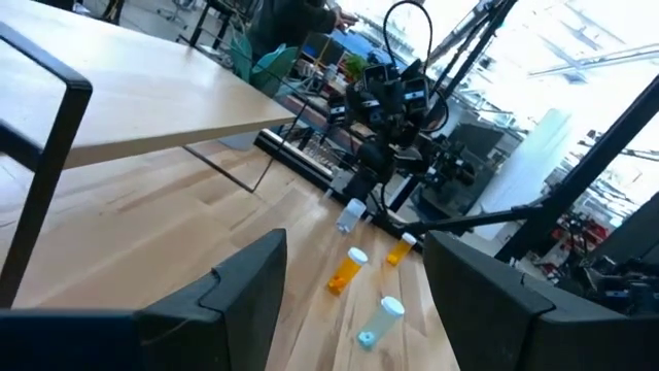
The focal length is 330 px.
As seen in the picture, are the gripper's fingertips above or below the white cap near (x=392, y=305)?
above
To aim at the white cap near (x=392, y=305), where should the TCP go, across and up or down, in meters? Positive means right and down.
[0.057, 0.193]
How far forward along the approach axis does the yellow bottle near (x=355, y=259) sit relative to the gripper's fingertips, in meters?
0.278
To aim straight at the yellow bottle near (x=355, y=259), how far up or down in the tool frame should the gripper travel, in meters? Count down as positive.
0.177
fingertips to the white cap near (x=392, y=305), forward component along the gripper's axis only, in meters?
0.207
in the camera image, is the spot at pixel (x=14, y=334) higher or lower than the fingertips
lower
